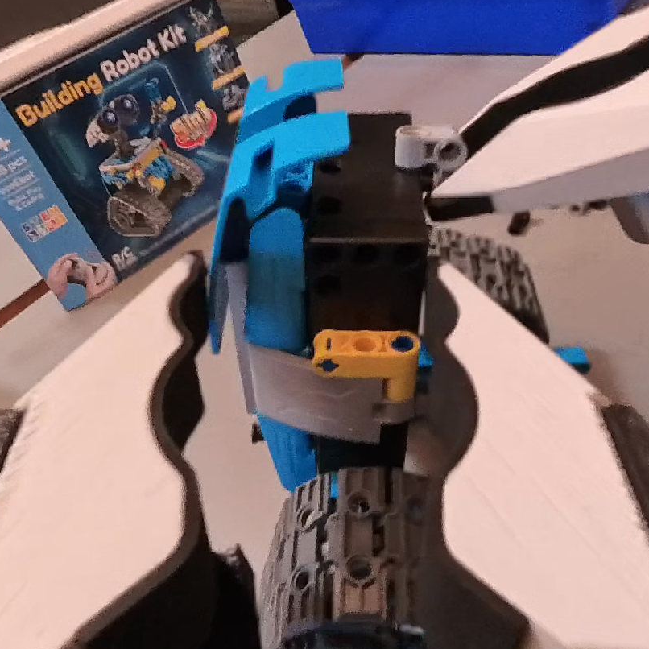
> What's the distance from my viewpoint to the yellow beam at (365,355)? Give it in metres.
The depth is 0.137 metres.
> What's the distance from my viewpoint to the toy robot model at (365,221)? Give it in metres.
The depth is 0.131 metres.
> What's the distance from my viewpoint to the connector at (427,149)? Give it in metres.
The depth is 0.143 metres.
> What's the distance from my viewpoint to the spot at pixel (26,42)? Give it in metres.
The depth is 0.359 metres.
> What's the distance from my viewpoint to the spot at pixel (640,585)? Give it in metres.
The depth is 0.068 metres.
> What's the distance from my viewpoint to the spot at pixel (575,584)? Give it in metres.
The depth is 0.068 metres.
